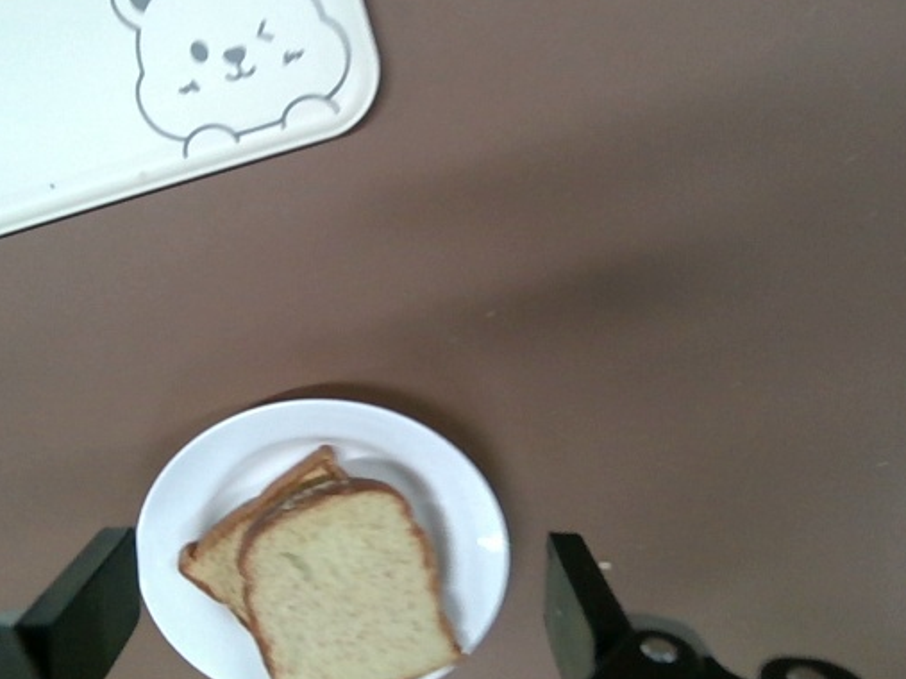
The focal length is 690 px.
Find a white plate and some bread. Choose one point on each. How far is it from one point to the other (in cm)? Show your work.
White plate: pixel (240, 454), depth: about 40.7 cm
Bread: pixel (336, 563), depth: about 38.8 cm
Difference in the image plane: about 8.2 cm
Depth difference = 40.7 - 38.8 = 1.9 cm
Total distance = sqrt(difference in the image plane^2 + depth difference^2) = sqrt(8.2^2 + 1.9^2) = 8.4 cm
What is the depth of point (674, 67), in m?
0.373
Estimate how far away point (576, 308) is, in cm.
41.1
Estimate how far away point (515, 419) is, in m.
0.431
